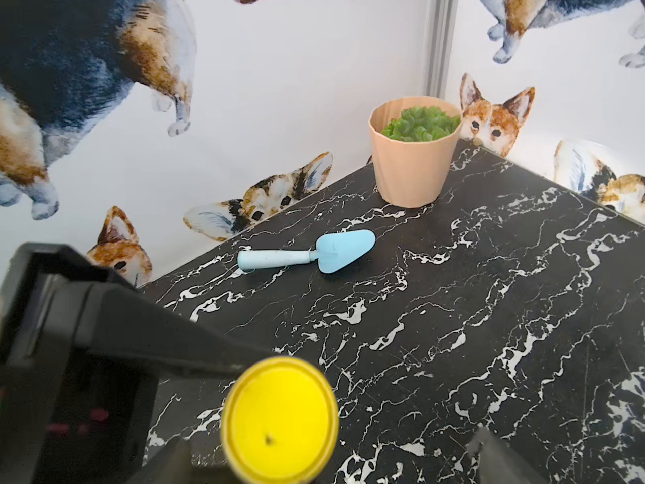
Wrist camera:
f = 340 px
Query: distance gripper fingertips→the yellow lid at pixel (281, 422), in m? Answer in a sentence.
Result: Right now, the yellow lid at pixel (281, 422) is 0.018 metres from the gripper tips.
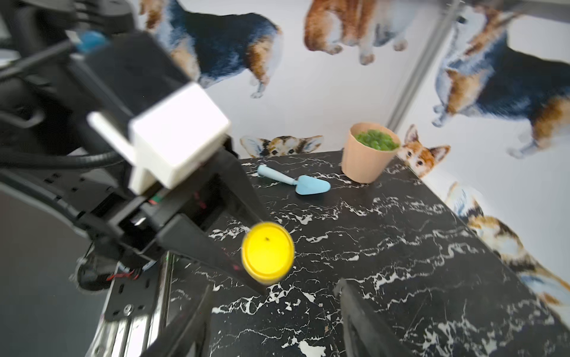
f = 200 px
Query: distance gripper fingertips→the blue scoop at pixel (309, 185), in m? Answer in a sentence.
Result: Right now, the blue scoop at pixel (309, 185) is 0.448 metres from the gripper tips.
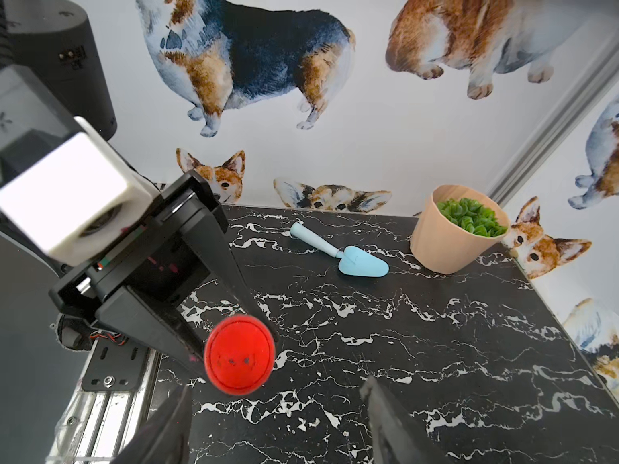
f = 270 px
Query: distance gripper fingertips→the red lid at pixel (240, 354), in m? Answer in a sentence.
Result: Right now, the red lid at pixel (240, 354) is 0.033 metres from the gripper tips.
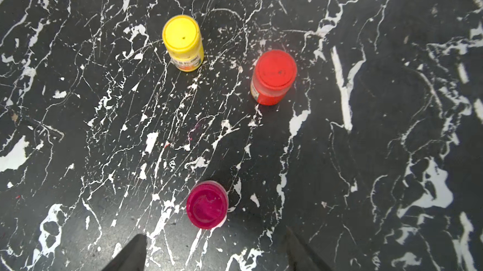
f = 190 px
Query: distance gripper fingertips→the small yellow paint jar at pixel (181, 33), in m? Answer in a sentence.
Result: Right now, the small yellow paint jar at pixel (181, 33) is 0.152 metres from the gripper tips.
